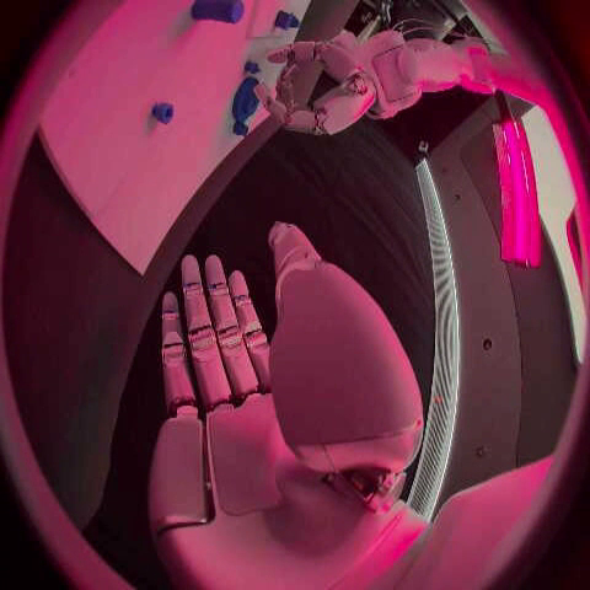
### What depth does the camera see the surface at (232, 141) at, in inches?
9.0 inches

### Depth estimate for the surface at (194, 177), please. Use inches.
7.4 inches

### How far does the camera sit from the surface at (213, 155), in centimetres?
20.0 centimetres

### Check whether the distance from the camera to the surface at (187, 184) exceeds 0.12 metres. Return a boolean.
true

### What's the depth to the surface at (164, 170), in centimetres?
12.6 centimetres

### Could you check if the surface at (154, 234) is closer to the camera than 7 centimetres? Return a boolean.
false

